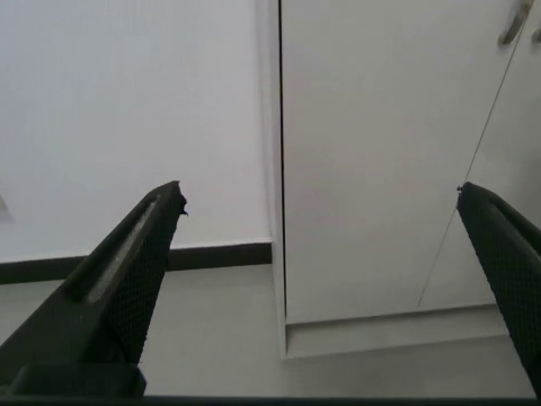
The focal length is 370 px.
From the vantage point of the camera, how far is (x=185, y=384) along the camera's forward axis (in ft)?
1.918

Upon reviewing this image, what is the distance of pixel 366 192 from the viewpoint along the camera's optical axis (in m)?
0.386

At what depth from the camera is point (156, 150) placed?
58.2 centimetres

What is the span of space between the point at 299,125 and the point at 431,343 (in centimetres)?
49.8

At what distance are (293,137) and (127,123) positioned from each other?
1.059 feet

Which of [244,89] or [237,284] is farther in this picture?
[237,284]

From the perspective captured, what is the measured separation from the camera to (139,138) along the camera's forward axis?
1.866 ft

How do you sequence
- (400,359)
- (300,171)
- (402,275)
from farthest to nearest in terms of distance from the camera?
(400,359) → (402,275) → (300,171)

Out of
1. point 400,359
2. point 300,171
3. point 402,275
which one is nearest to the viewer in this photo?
point 300,171

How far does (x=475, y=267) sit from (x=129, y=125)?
21.14 inches

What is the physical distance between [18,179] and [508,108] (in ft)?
2.213

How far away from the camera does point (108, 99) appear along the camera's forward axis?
0.532 meters

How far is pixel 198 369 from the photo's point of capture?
1.970 feet

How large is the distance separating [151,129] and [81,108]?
0.315 ft

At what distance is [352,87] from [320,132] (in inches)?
1.89

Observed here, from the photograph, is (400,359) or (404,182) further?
(400,359)

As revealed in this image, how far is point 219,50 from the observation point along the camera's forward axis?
503 mm

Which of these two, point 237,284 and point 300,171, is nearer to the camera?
point 300,171

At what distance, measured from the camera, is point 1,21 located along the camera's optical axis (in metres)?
0.468

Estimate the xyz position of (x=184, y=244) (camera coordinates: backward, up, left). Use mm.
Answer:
(-700, -77, 162)

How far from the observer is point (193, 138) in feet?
1.884

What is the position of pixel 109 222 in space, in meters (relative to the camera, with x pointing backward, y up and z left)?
(-0.656, -0.034, 0.279)

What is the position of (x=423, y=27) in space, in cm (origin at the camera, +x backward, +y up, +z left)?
(-28.5, 14.0, -12.1)
